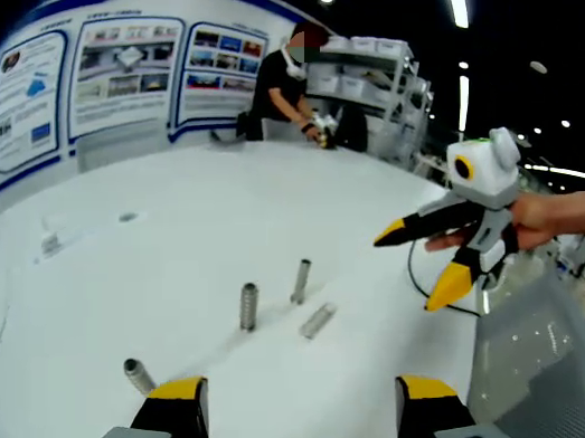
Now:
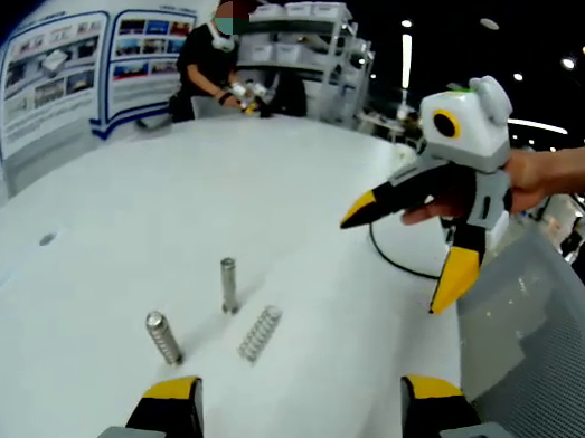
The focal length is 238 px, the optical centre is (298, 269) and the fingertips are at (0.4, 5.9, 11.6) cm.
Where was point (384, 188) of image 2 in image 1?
[412, 217]
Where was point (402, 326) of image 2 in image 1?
[429, 342]
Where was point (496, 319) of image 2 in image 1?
[509, 353]
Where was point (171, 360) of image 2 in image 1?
[245, 325]
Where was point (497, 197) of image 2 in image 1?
[496, 229]
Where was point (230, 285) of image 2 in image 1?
[303, 280]
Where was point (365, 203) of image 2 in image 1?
[395, 228]
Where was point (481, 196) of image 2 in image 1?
[484, 227]
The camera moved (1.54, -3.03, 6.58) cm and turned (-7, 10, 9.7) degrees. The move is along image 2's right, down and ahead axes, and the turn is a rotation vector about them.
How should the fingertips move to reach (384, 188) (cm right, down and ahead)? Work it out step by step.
Same point in image 1: (412, 217)
Lens distortion: too large to triangulate
Depth by eye ~ 21.5 cm
Right of the camera ~ 8.5 cm
Down from the camera ~ -8.0 cm
From the fingertips = (right, down, depth) - fingertips = (8.5, -8.0, 21.5) - (0.4, 5.9, 11.6) = (8.1, -13.9, 9.9) cm
Between the fingers? no
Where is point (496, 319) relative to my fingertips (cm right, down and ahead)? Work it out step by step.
Same point in image 1: (509, 353)
Lens distortion: too large to triangulate
Depth by eye ~ 21.9 cm
Right of the camera ~ 25.1 cm
Down from the camera ~ 6.3 cm
From the fingertips = (right, down, depth) - fingertips = (25.1, 6.3, 21.9) - (0.4, 5.9, 11.6) = (24.7, 0.4, 10.3) cm
Between the fingers? no
